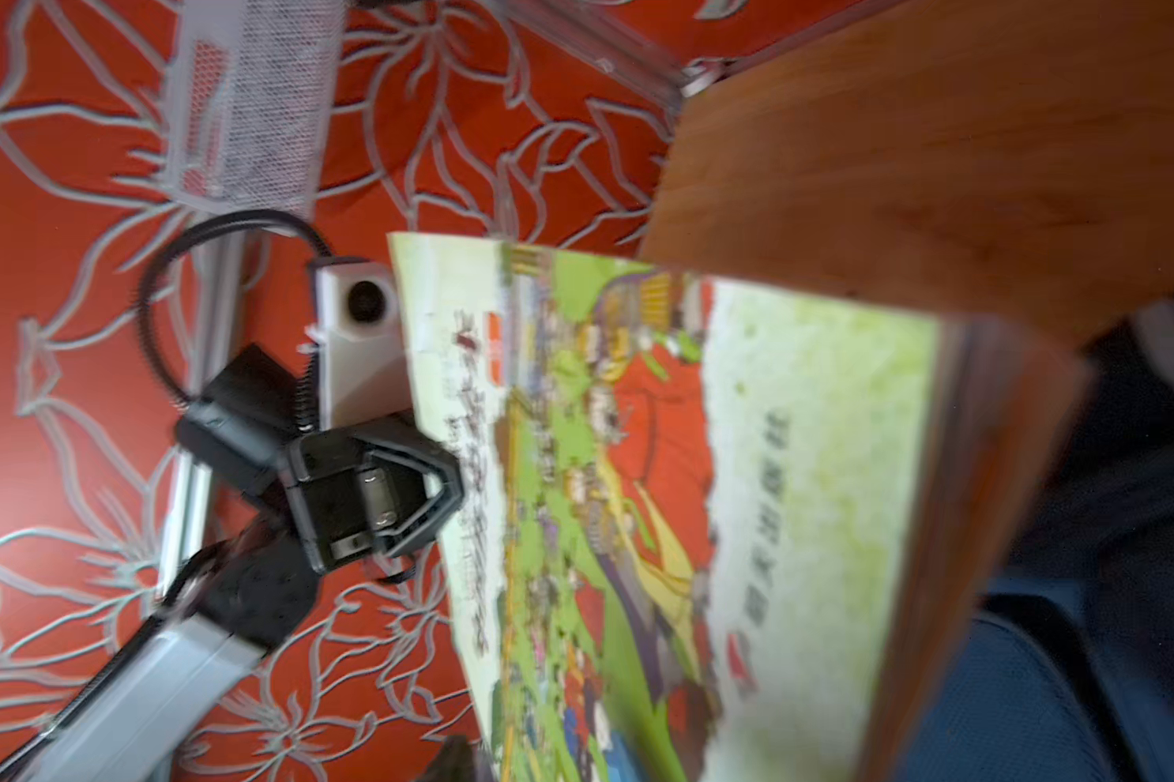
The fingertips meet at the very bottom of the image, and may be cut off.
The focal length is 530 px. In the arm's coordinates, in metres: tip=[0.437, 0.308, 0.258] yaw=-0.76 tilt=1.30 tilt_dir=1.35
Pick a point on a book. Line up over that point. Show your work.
Book: at (679, 530)
Where the gripper would land: (1096, 757)
Gap right in the picture ≈ 0.043 m (measured in the arm's xy plane; from this camera angle, the point appears left of the landing spot)
Gap up in the picture ≈ 0.023 m
Picture right, in the arm's axes = (cos(yaw), sin(yaw)) = (cos(-0.76), sin(-0.76)) = (0.725, -0.689)
Picture up, in the arm's axes = (-sin(yaw), cos(yaw)) = (0.689, 0.725)
Move = gap right * picture right + gap up * picture up = 0.043 * (0.725, -0.689) + 0.023 * (0.689, 0.725) = (0.047, -0.013) m
Target = tip + move = (0.437, 0.308) + (0.047, -0.013) = (0.484, 0.295) m
Distance to move = sqrt(0.047^2 + (-0.013)^2) = 0.049 m
Lined up already (within 0.02 m)? 0.049 >= 0.02, so no
